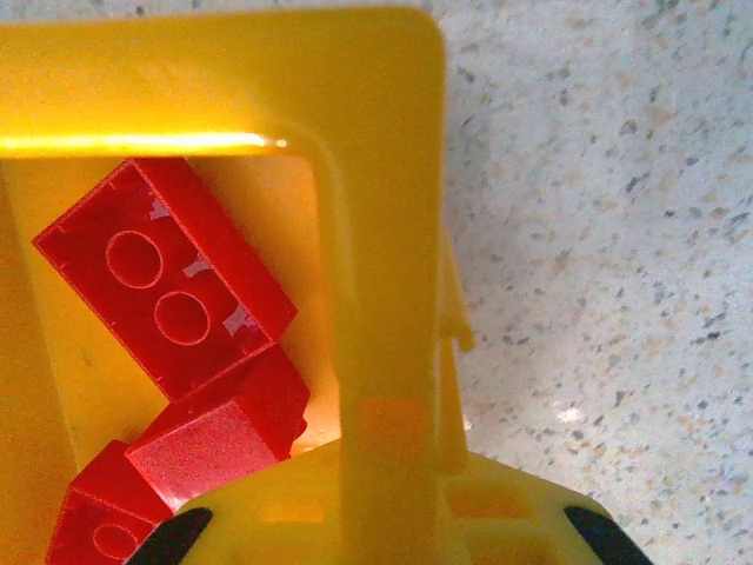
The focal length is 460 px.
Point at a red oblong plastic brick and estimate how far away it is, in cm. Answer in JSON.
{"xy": [150, 250], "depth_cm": 10.4}
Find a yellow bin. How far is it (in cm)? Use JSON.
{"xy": [304, 114], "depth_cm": 3.7}
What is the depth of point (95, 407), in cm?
13.0
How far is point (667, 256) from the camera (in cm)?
11.1
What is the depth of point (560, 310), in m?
0.118
